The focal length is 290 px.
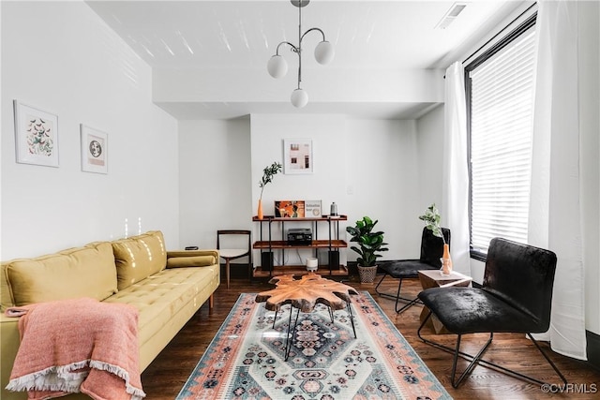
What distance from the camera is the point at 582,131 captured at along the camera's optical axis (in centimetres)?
202

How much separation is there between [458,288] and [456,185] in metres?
1.46

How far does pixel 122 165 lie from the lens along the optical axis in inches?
121

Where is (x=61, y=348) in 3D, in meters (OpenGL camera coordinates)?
(-1.11, -0.69, -1.36)

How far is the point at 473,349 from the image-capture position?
2.27m

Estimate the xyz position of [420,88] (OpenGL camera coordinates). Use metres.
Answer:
(1.57, 1.46, -3.81)

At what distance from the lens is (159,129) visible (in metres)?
3.96

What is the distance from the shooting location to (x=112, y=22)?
274 centimetres

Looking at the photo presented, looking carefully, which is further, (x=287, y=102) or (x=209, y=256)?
(x=287, y=102)

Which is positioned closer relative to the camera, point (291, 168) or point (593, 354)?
point (593, 354)

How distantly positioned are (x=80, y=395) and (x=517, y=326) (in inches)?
96.5

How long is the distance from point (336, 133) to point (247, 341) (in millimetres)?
3029

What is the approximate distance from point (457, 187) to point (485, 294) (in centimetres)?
150

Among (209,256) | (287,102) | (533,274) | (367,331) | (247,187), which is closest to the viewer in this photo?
(533,274)

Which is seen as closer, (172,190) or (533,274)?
(533,274)

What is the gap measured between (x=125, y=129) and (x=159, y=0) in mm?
1337

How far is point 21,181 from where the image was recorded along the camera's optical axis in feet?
6.15

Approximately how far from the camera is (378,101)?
12.5 ft

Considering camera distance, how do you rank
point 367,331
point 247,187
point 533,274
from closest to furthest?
point 533,274
point 367,331
point 247,187

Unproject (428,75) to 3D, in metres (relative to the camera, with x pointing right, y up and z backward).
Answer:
(1.69, 1.63, -3.82)

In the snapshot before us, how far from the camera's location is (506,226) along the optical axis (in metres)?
2.79

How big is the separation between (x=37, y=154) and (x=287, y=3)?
2241 millimetres

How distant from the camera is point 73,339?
1369mm
